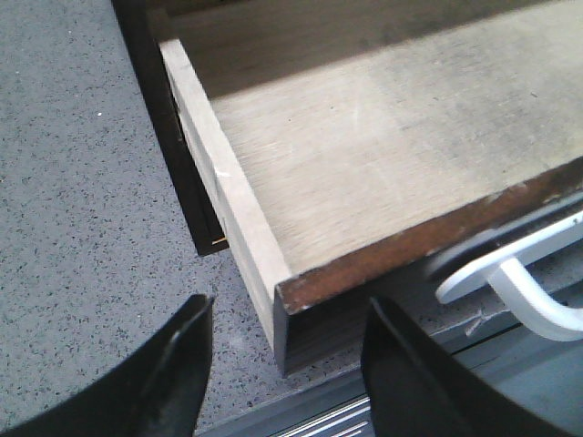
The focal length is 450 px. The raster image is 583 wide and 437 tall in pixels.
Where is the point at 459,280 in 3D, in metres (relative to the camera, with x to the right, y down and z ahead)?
(0.055, 0.026, 0.148)

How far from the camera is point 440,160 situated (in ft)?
0.771

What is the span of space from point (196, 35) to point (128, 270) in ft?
0.560

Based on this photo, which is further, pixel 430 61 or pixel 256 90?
pixel 430 61

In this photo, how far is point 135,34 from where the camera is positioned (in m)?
0.180

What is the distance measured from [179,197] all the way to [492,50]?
0.213m

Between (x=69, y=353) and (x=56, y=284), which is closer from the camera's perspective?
(x=69, y=353)

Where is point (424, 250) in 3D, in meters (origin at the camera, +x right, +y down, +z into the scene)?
(0.037, 0.014, 0.125)

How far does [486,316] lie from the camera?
318 millimetres

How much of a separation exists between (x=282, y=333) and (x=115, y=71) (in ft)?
1.306

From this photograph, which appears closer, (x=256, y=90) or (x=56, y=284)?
(x=256, y=90)

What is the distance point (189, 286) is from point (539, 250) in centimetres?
22.9

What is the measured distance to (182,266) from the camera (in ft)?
1.080

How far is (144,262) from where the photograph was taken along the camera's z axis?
0.330 m

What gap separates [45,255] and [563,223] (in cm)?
32.9

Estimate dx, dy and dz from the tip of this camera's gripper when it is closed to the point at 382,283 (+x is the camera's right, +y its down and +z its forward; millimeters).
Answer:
(26, -9, 12)

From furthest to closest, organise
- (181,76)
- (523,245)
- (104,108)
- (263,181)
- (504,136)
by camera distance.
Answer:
(104,108) > (504,136) > (263,181) > (181,76) > (523,245)

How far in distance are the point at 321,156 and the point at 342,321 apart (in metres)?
0.108

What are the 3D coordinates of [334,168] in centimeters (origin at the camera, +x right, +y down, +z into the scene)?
(2.2, -1.6, 22.9)

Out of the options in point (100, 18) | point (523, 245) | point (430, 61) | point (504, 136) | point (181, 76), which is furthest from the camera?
point (100, 18)

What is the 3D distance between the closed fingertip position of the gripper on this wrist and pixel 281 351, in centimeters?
4.0

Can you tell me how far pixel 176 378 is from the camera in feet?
0.264

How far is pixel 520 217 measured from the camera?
5.37 inches

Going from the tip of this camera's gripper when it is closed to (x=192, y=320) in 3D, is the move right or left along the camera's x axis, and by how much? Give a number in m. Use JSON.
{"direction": "left", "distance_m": 0.020}

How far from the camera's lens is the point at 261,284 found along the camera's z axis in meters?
0.143

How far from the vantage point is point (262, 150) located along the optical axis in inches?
9.14

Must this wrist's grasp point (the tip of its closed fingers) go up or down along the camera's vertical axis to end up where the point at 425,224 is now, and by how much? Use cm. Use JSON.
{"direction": "up", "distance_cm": 2.6}
